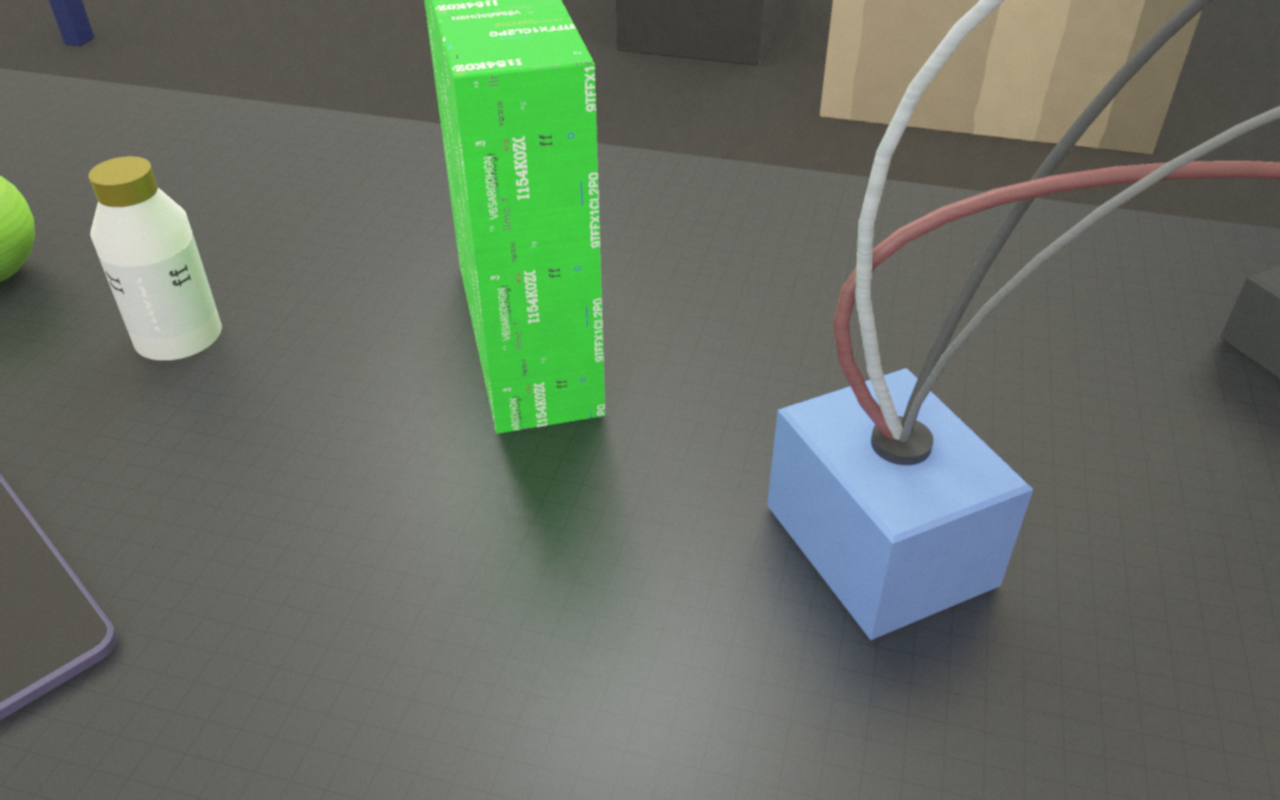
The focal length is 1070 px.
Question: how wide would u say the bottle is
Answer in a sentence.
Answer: It measures about 4.7 centimeters.

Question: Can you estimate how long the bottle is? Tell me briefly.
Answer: Roughly 11.2 centimeters at its longest.

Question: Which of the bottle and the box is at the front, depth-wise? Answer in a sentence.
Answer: It looks like the box is nearer.

